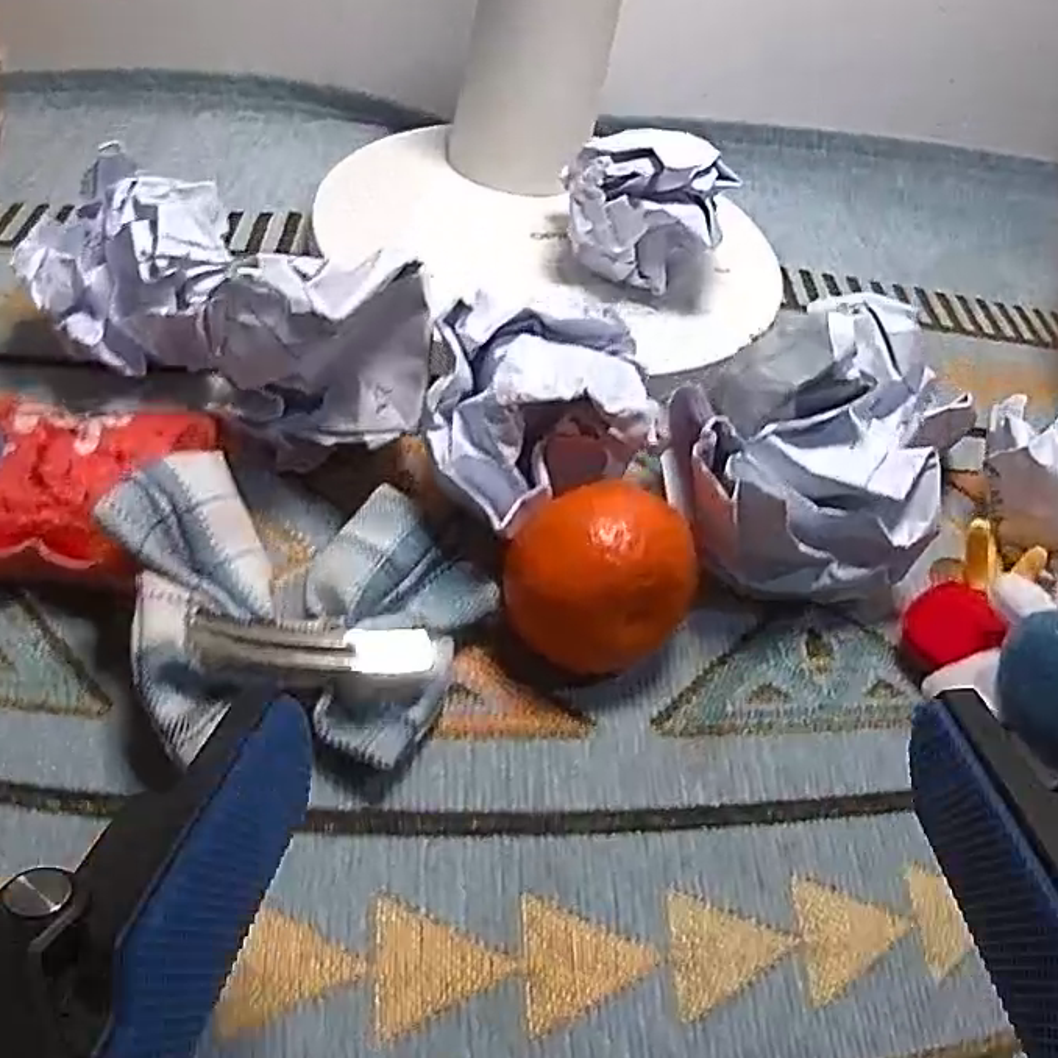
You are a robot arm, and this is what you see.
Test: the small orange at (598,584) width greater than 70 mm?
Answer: No
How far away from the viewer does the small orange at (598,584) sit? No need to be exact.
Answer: 186 mm
